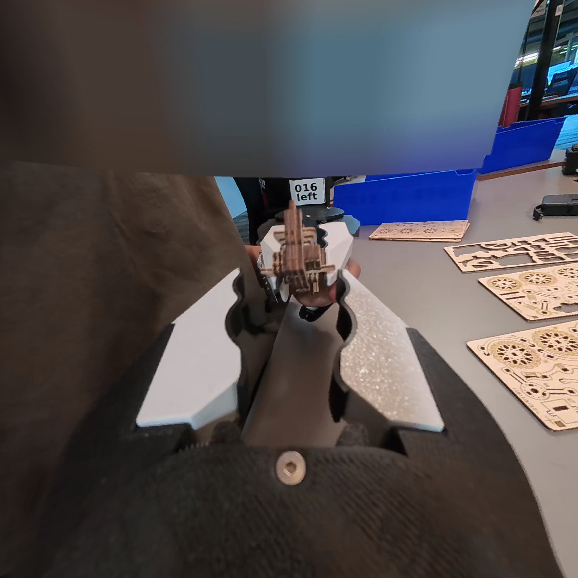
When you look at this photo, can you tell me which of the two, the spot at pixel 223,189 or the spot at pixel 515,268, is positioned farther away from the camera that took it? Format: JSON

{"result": "spot at pixel 223,189"}

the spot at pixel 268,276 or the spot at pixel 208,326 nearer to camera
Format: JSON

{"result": "spot at pixel 208,326"}

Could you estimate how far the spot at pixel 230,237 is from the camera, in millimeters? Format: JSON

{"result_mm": 293}

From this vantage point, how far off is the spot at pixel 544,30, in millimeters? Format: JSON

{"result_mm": 1119}

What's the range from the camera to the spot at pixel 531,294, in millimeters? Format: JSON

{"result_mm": 284}

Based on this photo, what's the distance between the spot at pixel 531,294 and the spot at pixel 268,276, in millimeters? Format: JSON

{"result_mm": 310}

